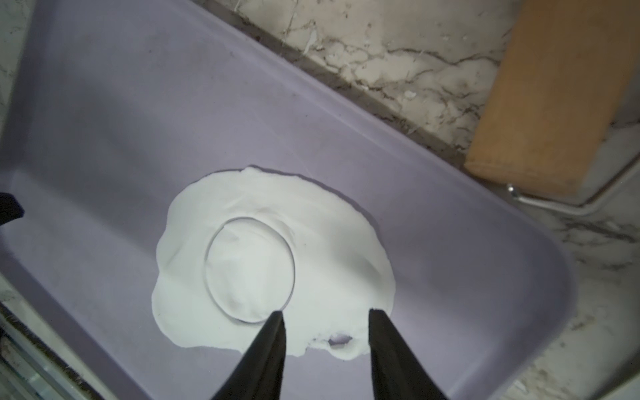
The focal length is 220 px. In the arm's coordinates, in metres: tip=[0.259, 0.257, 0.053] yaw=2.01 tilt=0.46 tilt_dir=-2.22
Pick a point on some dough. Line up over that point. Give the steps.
Dough: pixel (223, 260)
Spot straight below the gripper: (339, 282)
Offset right in the image ≈ -0.081 m
Offset up in the image ≈ 0.006 m
Image right, in the arm's axes = (cos(yaw), sin(yaw)) = (cos(2.01), sin(2.01)) = (-0.425, 0.905)
Image up, in the arm's axes = (-sin(yaw), cos(yaw)) = (-0.905, -0.425)
Move = offset right · image right + offset up · image up = -0.081 · (-0.425, 0.905) + 0.006 · (-0.905, -0.425) = (0.029, -0.076) m
Goal = tip + move = (0.259, 0.257) + (0.029, -0.076) = (0.288, 0.181) m
Length of the move = √(0.029² + (-0.076)²) = 0.081 m
Already lined up (within 0.02 m)? 0.081 ≥ 0.02, so no
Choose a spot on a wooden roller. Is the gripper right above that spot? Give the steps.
Wooden roller: pixel (567, 67)
Spot straight below the gripper: (339, 282)
Offset right in the image ≈ 0.087 m
Offset up in the image ≈ 0.096 m
Image right, in the arm's axes = (cos(yaw), sin(yaw)) = (cos(2.01), sin(2.01)) = (-0.425, 0.905)
Image up, in the arm's axes = (-sin(yaw), cos(yaw)) = (-0.905, -0.425)
Move = offset right · image right + offset up · image up = 0.087 · (-0.425, 0.905) + 0.096 · (-0.905, -0.425) = (-0.124, 0.038) m
Goal = tip + move = (0.259, 0.257) + (-0.124, 0.038) = (0.135, 0.295) m
Length of the move = √((-0.124)² + 0.038²) = 0.130 m
Lined up (within 0.02 m)? 0.130 ≥ 0.02, so no
